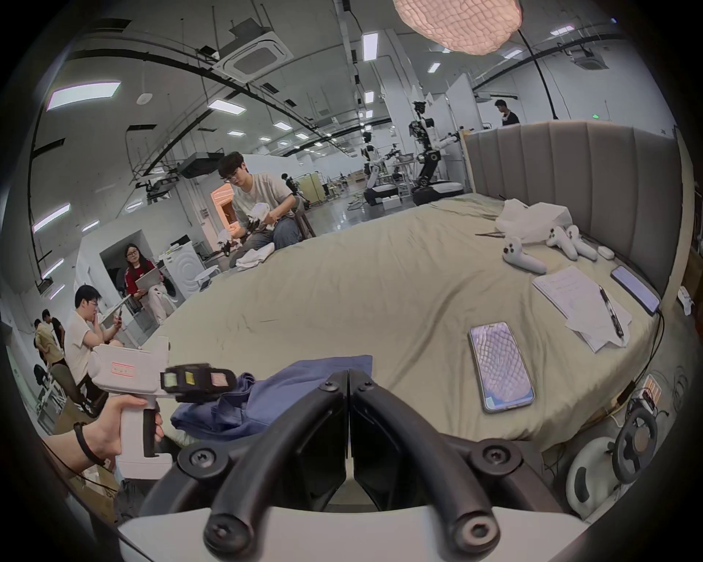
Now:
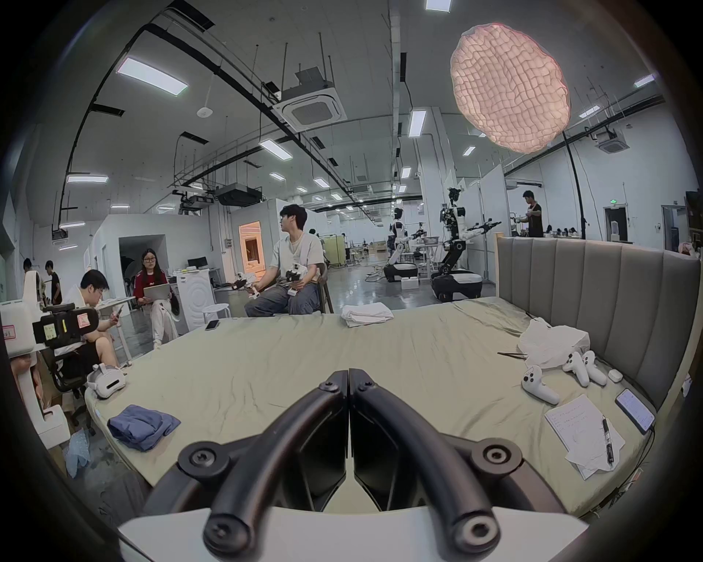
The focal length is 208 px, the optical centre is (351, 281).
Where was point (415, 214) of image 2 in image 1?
[387, 138]
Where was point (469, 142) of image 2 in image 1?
[433, 58]
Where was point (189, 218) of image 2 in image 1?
[159, 205]
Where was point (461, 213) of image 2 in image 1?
[430, 124]
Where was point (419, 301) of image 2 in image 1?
hidden
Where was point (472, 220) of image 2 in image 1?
[444, 131]
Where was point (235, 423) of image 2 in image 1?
[231, 348]
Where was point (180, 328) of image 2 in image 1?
[179, 303]
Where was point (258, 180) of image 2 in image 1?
[217, 143]
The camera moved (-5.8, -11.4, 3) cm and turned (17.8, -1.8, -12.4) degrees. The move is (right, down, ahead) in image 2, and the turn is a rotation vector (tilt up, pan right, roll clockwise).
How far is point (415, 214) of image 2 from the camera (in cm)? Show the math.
In image 1: (387, 138)
Lens distortion: too large to triangulate
Depth by eye: about 715.4 cm
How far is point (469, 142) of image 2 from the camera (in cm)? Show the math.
In image 1: (433, 58)
Lens distortion: too large to triangulate
Depth by eye: about 568.7 cm
